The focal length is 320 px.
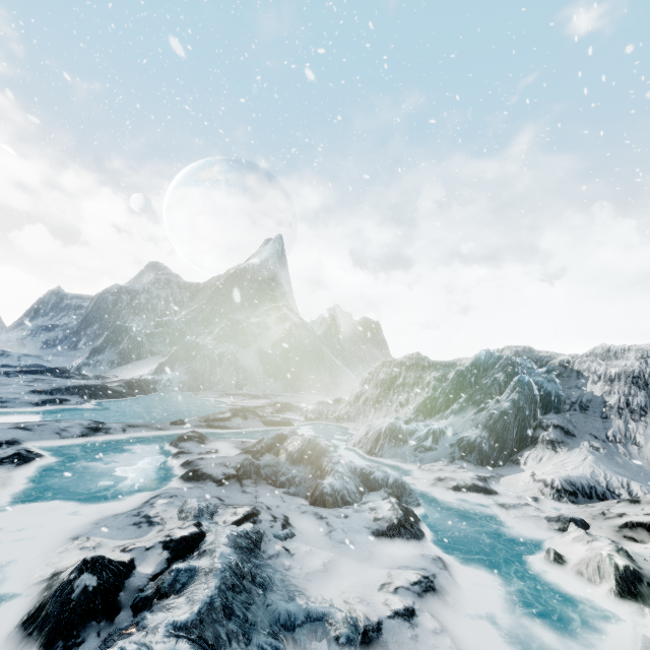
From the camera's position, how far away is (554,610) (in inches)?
199

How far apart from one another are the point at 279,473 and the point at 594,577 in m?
6.51

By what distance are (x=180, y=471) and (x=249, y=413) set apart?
884 centimetres

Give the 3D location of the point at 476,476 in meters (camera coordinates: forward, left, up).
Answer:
(10.62, -4.96, -4.96)

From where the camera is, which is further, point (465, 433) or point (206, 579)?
point (465, 433)

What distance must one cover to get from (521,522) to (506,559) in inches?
64.2

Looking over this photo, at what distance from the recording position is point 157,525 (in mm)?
5590

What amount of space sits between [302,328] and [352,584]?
44.5 m

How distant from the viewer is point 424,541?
629cm

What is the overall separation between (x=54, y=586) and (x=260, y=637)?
8.05 feet

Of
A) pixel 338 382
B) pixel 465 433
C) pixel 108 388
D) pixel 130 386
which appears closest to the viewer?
pixel 465 433

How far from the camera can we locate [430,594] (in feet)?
15.4

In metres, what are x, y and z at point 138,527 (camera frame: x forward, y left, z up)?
(5.57, 3.20, -3.48)

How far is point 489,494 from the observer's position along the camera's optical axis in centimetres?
941

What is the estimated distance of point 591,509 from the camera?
8438mm

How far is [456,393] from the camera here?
17.1 metres

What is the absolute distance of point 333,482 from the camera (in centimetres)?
791

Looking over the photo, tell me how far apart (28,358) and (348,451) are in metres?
65.5

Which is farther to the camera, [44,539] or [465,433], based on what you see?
[465,433]

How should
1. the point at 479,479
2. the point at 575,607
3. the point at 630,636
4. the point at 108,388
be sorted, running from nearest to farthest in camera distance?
1. the point at 630,636
2. the point at 575,607
3. the point at 479,479
4. the point at 108,388

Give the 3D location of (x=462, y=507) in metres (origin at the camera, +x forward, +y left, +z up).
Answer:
(8.70, -3.68, -4.88)

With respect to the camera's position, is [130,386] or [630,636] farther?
[130,386]

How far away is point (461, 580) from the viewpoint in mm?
5316
